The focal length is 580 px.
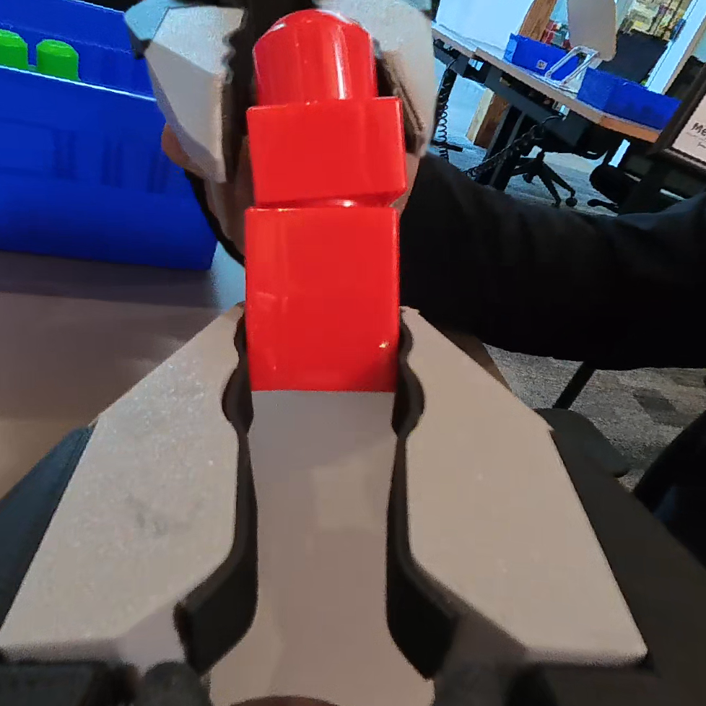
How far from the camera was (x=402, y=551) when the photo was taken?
0.242 ft

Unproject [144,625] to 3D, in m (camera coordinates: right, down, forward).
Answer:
(-0.023, 0.030, 0.063)

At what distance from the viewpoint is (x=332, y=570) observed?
0.726 ft

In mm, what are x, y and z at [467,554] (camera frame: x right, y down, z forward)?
(14, 25, 74)

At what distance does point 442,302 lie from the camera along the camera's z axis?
370 mm

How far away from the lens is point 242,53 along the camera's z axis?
17.3cm

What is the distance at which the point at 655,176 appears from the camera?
2.050 metres

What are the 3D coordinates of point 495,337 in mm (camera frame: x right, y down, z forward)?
(96, -10, 403)

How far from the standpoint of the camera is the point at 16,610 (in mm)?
64

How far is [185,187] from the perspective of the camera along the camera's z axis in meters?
0.321

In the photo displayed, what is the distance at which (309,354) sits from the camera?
118 millimetres

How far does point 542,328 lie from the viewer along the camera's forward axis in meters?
0.397
